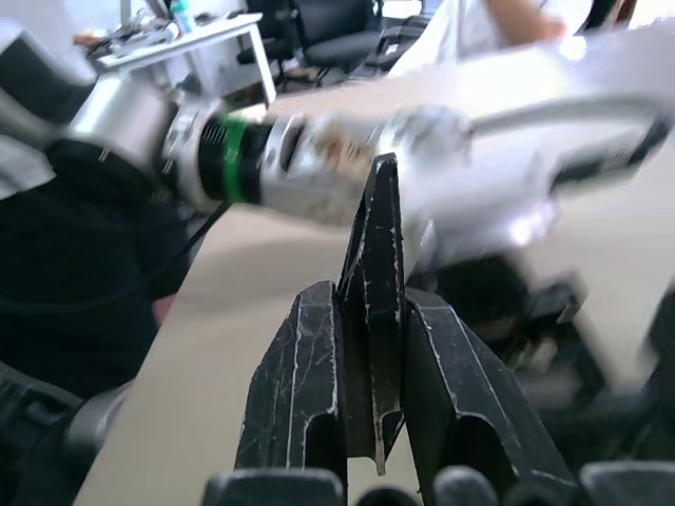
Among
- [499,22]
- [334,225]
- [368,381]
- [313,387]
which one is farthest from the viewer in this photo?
[499,22]

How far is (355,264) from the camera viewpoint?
3.22 inches

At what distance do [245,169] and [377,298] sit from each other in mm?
164

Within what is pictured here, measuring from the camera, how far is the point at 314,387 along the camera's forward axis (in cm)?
6.0

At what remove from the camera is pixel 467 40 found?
118.8 centimetres

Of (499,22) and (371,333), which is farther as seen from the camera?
(499,22)

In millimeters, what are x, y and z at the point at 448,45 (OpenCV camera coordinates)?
(334, -618, 1226)

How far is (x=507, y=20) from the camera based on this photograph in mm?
1070

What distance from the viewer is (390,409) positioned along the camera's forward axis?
3.22 inches

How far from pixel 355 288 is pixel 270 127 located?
16.5 centimetres

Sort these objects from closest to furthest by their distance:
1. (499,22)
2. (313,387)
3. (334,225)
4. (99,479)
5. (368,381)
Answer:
(313,387), (368,381), (99,479), (334,225), (499,22)

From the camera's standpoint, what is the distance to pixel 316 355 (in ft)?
0.213

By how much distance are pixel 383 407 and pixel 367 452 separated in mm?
11

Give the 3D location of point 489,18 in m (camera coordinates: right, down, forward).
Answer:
(0.414, -0.634, 1.105)

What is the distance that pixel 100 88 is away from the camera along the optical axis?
0.227 meters

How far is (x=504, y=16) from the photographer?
1.072 meters

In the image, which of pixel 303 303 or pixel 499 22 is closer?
pixel 303 303

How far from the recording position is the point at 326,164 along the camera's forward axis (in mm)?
216

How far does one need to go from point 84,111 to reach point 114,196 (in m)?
0.049

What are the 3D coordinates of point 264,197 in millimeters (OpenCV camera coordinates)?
(-41, -30, 233)

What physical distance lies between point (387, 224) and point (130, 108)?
20.3 cm

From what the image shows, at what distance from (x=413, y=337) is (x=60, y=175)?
0.242 m
